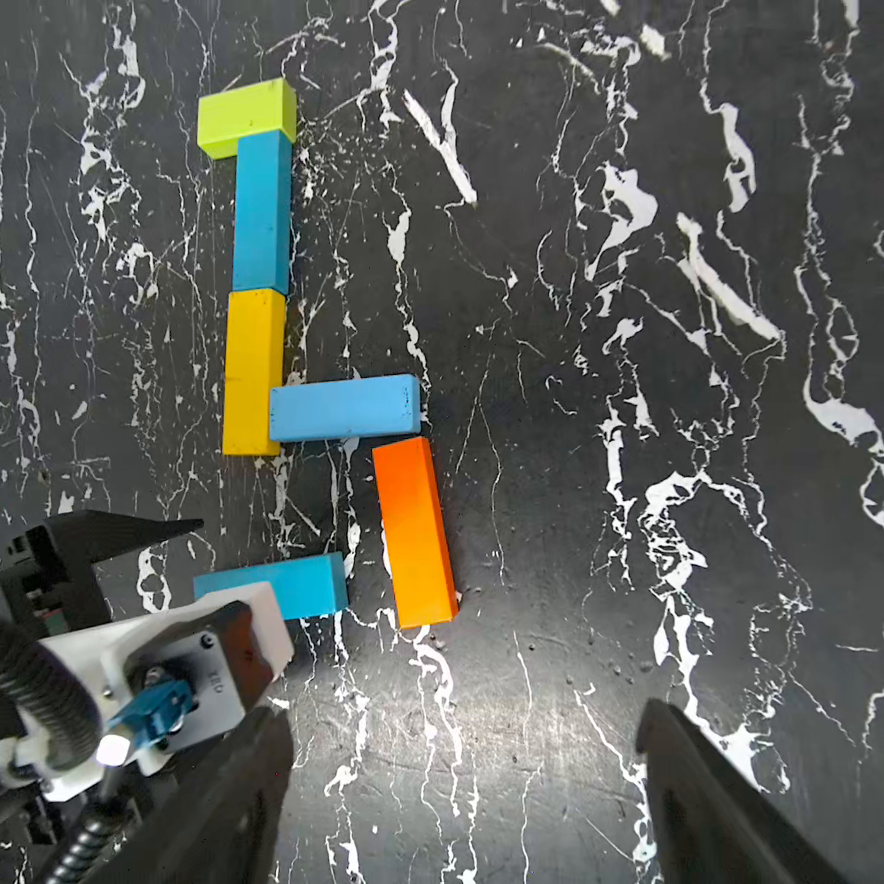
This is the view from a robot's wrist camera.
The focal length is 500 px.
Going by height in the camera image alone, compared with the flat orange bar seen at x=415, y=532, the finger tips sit lower.
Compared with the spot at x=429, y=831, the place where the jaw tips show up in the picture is higher.
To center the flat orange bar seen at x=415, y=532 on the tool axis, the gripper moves 3.0 centimeters to the left and 6.3 centimeters down.
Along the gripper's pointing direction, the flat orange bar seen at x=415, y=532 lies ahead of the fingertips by 14.7 centimeters.
